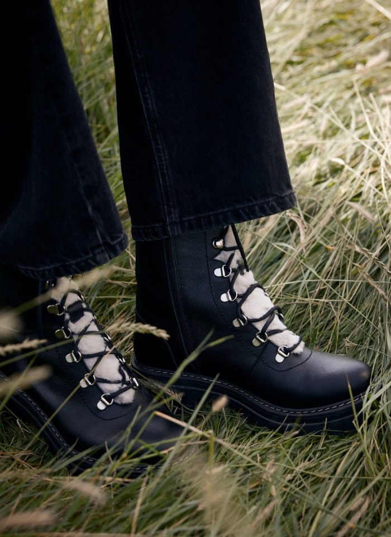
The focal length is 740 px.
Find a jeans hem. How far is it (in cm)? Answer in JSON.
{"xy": [215, 219], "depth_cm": 83.7}
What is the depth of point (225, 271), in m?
0.884
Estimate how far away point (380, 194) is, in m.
1.144
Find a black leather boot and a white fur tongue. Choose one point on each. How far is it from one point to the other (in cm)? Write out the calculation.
Black leather boot: pixel (251, 344), depth ≈ 88.4 cm
White fur tongue: pixel (257, 299), depth ≈ 89.3 cm
Gap in the image plane ≈ 5.4 cm
Depth gap = 89.3 - 88.4 = 0.9 cm
Total distance = √(gap in the image plane² + depth gap²) = √(5.4² + 0.9²) = 5.5 cm
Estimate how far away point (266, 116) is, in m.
0.836
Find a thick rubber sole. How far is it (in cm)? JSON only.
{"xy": [262, 407], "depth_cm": 88.6}
